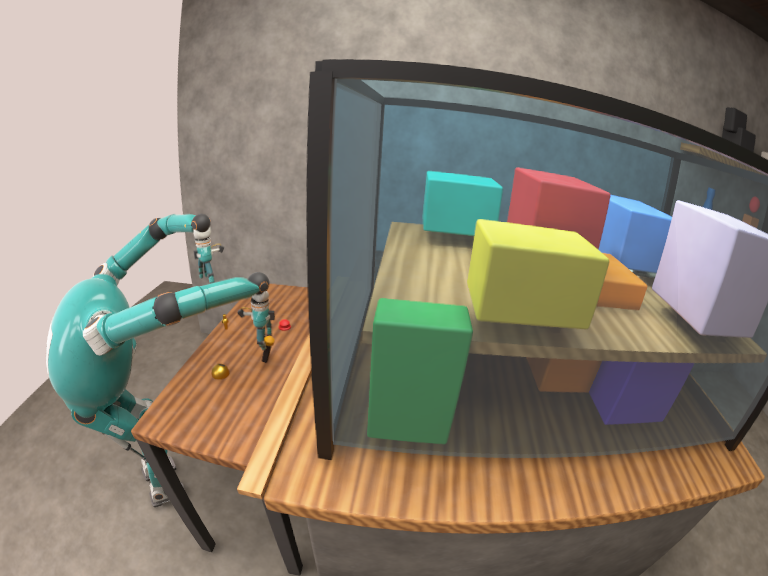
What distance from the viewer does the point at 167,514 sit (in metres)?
1.393

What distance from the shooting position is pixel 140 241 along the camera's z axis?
1314 millimetres

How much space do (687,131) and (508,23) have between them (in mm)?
1825

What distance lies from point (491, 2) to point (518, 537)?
2560 millimetres

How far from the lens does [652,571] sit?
1.129m

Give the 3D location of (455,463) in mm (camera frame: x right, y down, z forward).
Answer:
(184, 451, 878)

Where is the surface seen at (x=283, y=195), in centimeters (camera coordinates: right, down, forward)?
(-65.7, -60.5, 233.7)

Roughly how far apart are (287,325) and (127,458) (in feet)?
4.466

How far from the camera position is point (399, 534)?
874mm

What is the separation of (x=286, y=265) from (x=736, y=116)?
3.427 m

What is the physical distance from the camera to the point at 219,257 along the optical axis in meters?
2.570

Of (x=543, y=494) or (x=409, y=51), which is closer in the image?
(x=543, y=494)

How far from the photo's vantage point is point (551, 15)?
66.23 inches

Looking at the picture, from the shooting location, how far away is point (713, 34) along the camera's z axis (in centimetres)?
147.2

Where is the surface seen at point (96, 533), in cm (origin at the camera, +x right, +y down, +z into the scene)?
(-141.1, 120.5, 116.3)

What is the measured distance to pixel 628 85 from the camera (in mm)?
1793

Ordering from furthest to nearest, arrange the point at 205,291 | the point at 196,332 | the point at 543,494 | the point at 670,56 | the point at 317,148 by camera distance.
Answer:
the point at 196,332, the point at 670,56, the point at 205,291, the point at 543,494, the point at 317,148

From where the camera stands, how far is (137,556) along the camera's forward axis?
3.735 ft

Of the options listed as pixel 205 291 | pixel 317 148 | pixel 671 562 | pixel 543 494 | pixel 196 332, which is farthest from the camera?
pixel 196 332

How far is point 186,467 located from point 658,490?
6.928ft

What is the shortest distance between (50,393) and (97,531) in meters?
1.347

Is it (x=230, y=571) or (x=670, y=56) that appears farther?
(x=670, y=56)

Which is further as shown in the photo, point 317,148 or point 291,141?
point 291,141
